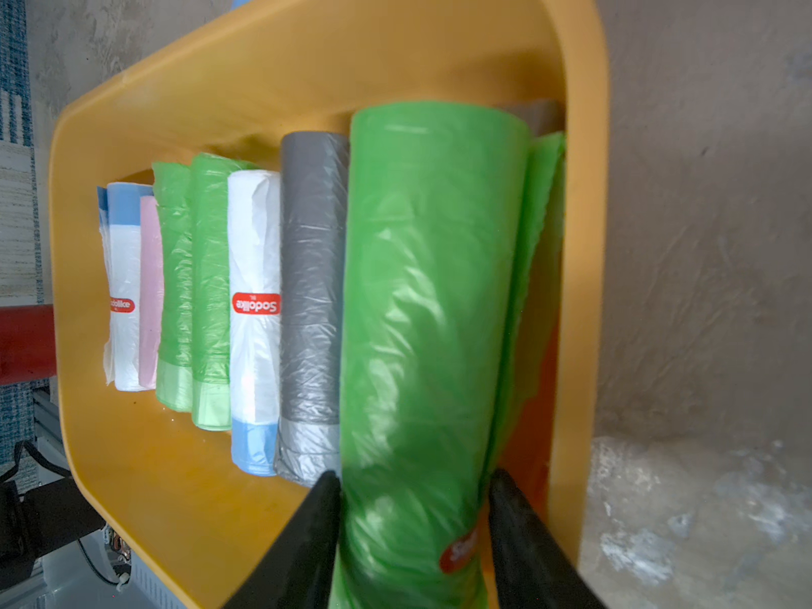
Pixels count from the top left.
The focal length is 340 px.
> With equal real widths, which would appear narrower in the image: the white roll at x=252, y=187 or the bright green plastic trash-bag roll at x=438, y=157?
the white roll
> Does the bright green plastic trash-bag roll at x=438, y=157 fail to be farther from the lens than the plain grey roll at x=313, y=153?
yes
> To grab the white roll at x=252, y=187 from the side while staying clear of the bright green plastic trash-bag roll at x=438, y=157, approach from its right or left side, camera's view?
left
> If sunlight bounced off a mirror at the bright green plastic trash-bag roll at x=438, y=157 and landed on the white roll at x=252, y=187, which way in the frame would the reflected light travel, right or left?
left
